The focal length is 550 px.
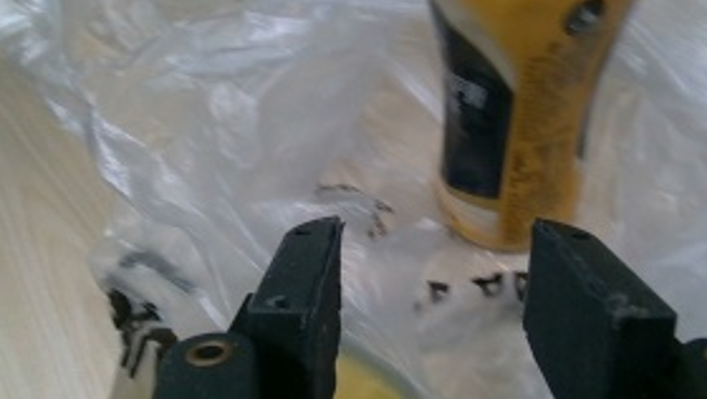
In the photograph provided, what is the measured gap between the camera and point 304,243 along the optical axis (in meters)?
0.09

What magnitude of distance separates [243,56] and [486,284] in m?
0.12

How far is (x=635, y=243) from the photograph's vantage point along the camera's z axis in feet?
0.63

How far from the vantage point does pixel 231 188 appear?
19.7 centimetres

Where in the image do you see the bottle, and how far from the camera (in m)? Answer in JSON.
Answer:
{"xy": [528, 56], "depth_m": 0.141}

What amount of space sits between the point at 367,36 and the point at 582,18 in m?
0.09

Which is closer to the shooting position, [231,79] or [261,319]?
[261,319]

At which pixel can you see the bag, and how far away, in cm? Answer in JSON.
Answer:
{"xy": [225, 107], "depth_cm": 19.5}

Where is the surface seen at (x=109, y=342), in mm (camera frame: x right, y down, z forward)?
(-101, 59, 230)

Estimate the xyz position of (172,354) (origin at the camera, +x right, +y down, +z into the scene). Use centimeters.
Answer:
(-2.2, 1.9, 6.7)

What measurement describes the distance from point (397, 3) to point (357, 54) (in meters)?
0.02

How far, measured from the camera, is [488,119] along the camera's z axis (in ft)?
0.54

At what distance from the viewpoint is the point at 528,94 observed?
15.2 centimetres

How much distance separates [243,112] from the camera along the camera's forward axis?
7.68 inches

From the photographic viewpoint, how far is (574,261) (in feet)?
0.27

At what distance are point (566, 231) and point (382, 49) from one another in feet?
0.47

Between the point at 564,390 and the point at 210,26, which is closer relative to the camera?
the point at 564,390

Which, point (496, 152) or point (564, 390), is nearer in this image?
point (564, 390)

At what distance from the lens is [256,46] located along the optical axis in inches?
8.04
